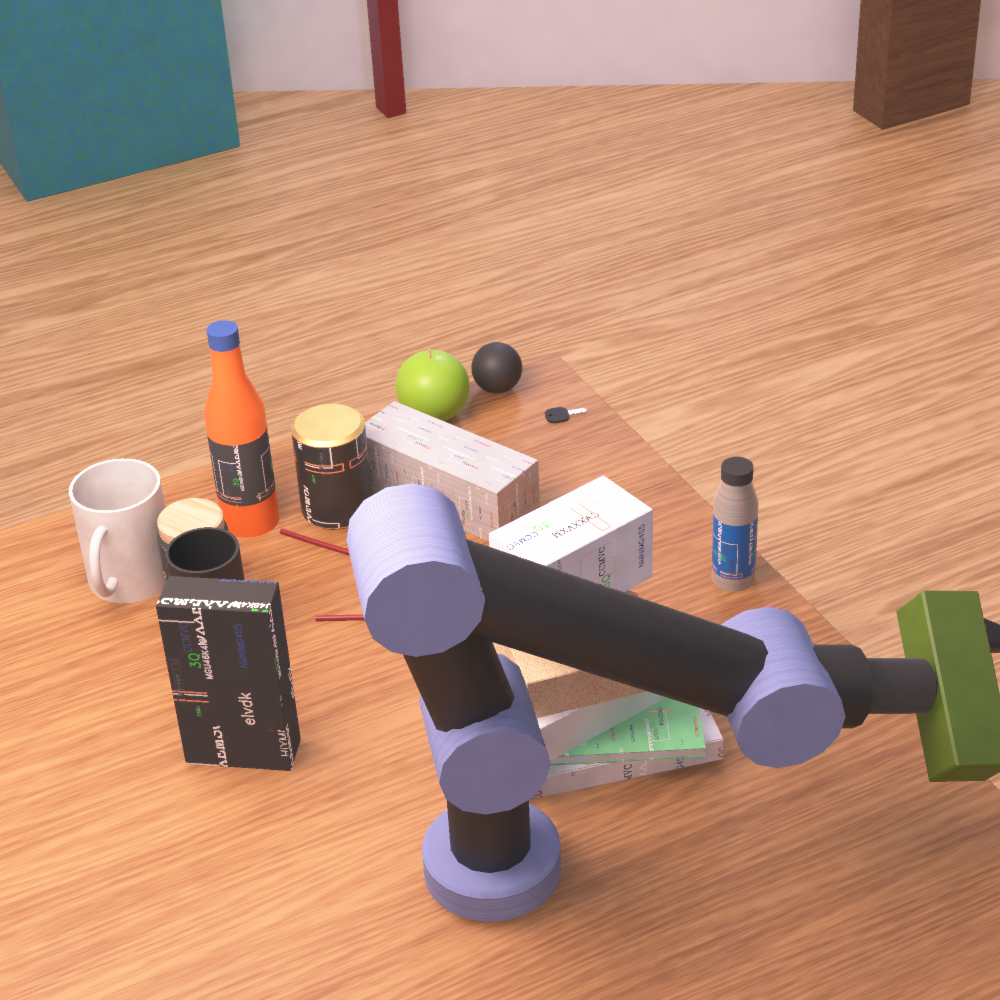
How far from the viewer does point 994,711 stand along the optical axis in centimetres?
159.3

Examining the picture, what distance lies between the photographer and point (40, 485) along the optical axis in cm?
328.2

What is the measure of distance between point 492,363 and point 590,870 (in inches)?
27.77

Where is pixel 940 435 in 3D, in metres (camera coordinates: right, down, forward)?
(0.726, -0.106, 3.286)

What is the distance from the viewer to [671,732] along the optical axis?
1721 mm

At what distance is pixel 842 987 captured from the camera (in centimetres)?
153.7

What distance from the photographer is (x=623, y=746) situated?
1.71 meters

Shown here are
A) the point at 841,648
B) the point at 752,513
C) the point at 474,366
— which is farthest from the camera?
the point at 474,366

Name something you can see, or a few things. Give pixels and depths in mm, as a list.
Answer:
- key [561, 414]: 2172 mm
- bottle [735, 527]: 1876 mm

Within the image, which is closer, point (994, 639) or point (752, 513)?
point (994, 639)

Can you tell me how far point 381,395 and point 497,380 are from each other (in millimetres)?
1288

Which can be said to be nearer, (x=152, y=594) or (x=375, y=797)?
(x=375, y=797)

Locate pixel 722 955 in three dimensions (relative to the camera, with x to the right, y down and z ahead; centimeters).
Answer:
(17.5, 35.8, 156.7)

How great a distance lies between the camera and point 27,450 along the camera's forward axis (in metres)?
3.37

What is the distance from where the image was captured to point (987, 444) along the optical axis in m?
3.26

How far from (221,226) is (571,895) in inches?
101.01

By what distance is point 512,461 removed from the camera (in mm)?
1995

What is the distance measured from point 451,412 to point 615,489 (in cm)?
50.1
